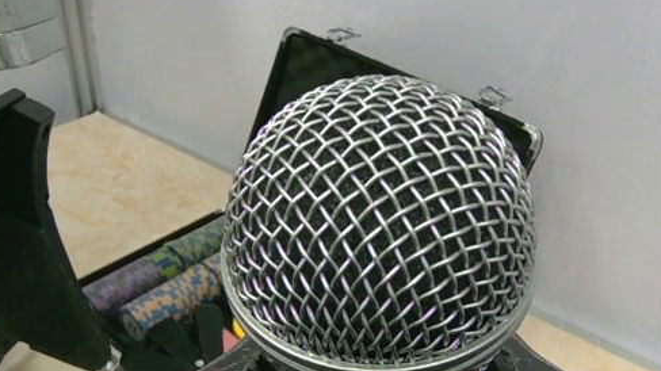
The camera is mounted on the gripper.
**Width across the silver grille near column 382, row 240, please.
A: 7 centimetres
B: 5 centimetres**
B

